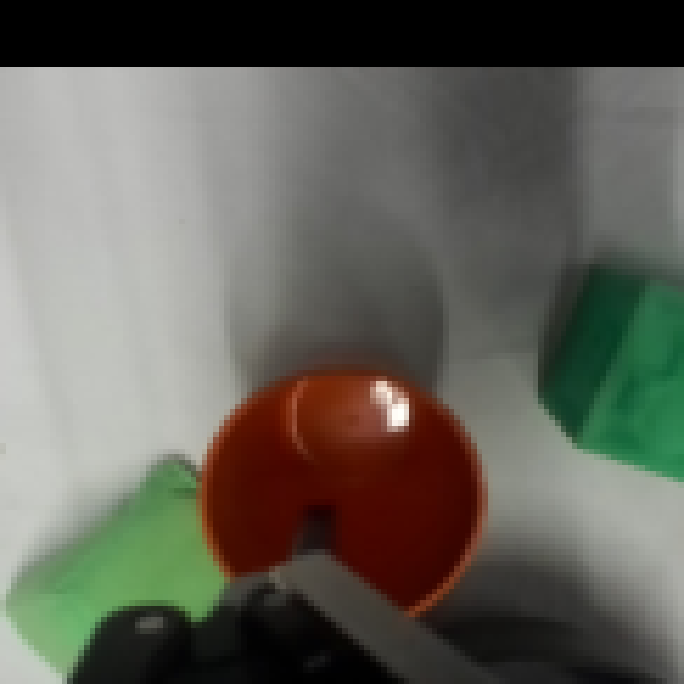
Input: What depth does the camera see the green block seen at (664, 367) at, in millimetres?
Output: 203 mm
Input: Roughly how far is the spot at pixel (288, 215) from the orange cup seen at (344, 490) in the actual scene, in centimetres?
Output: 10.2 cm
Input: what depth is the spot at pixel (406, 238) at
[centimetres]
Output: 24.9 cm
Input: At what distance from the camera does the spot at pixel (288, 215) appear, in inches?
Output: 9.8 in
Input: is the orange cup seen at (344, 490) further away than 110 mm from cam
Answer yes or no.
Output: yes
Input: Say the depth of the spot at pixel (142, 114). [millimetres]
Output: 247 mm
